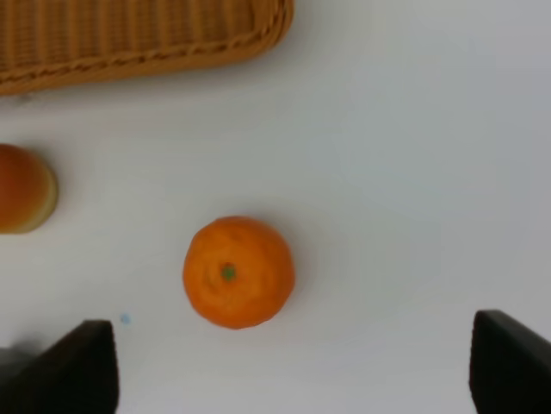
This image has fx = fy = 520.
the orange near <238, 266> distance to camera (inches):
12.3
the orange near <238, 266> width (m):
0.069
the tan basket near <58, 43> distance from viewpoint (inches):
15.5
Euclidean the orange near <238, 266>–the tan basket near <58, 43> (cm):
22.7
